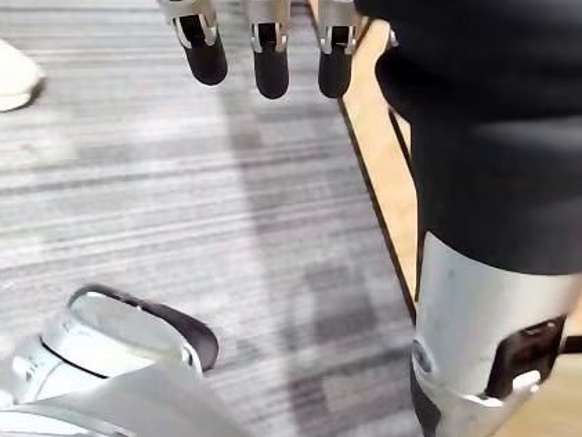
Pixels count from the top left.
> Determine whether the spot at pixel (358, 257) or the spot at pixel (516, 307) is closer to the camera.
The spot at pixel (516, 307)
> Find the depth of the spot at pixel (263, 54). I need it in meters.
About 0.175 metres
> How much distance separates the camera from the spot at pixel (557, 336)? I need it in meters.
About 0.079 metres
> At what distance from the camera does the spot at pixel (190, 304) appear? I need it in meters.
About 0.591 metres
> Please give distance of the spot at pixel (358, 257) from the spot at pixel (516, 307). I need it in meters.
About 0.604 metres
> Is the spot at pixel (293, 194) more distant from the camera than 1 metre?
No
> Checking: how far is the spot at pixel (162, 220) from my camera right now? I need it in meters.
About 0.617 metres
> Give me the direct distance from the spot at pixel (162, 220) to the spot at pixel (190, 304). I need it in meters.
About 0.128 metres
